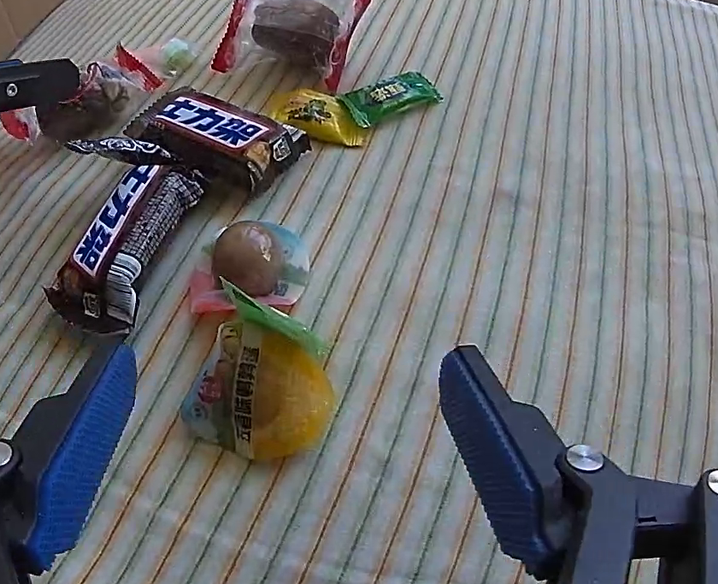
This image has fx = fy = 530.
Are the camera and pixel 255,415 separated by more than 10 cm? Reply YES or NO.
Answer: YES.
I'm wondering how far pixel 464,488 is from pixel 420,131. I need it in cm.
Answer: About 14.7 cm.
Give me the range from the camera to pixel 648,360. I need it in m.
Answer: About 0.159 m.
